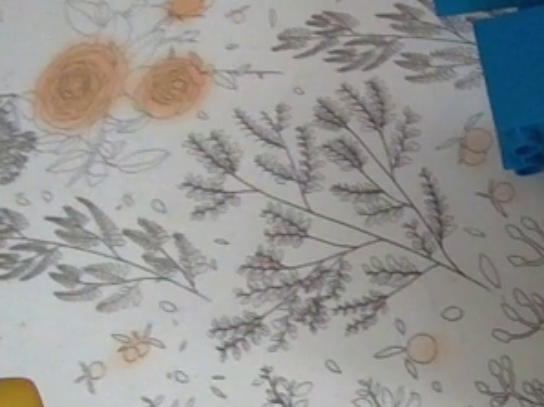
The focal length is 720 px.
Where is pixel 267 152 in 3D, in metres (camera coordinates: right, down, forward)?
(-0.001, -0.018, 0.256)

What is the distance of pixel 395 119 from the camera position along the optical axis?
242 millimetres

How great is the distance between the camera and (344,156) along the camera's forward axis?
0.245m

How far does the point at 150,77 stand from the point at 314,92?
0.069m

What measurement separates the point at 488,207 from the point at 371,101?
0.057 m

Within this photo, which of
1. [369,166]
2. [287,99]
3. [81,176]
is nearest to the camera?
[369,166]

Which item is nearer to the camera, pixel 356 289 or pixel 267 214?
pixel 356 289

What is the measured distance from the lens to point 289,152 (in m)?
0.253

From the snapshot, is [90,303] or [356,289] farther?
[90,303]

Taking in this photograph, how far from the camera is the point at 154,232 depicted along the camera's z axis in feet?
0.859

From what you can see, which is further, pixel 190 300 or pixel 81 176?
pixel 81 176

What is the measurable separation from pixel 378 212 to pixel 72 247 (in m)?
0.113

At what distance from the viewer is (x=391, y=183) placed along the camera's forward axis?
0.235 m

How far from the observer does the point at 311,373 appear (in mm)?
224

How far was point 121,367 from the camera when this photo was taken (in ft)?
0.816

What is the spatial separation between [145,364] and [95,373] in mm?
18

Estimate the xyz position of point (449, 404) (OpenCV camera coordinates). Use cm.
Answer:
(5.2, 5.8, 20.6)

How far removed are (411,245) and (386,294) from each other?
0.057 ft

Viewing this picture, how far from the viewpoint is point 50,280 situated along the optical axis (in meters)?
0.270

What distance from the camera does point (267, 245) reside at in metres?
0.244

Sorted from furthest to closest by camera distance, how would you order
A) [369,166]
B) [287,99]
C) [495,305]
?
1. [287,99]
2. [369,166]
3. [495,305]

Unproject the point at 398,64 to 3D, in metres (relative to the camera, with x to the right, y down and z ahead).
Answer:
(0.045, -0.049, 0.249)
